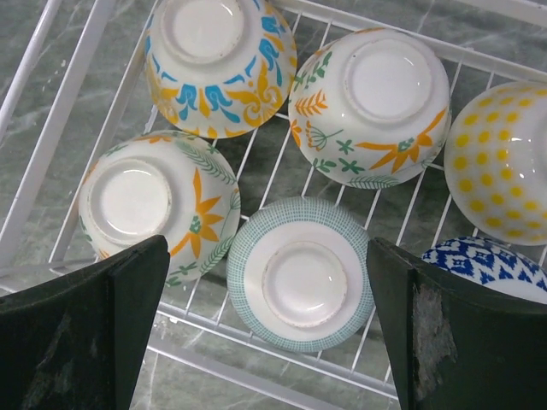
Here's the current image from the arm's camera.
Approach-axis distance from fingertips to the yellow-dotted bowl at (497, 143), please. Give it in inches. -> 3.4in.
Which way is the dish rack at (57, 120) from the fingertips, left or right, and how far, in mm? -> It comes to 134mm to the left.
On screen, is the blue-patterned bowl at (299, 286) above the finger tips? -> No.
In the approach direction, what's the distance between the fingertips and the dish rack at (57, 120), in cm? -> That'd be 8.6cm.
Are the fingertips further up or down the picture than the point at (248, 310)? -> The fingertips are further up in the picture.
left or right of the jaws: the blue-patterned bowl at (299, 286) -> right
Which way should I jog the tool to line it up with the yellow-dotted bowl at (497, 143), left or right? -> Right, that's it.
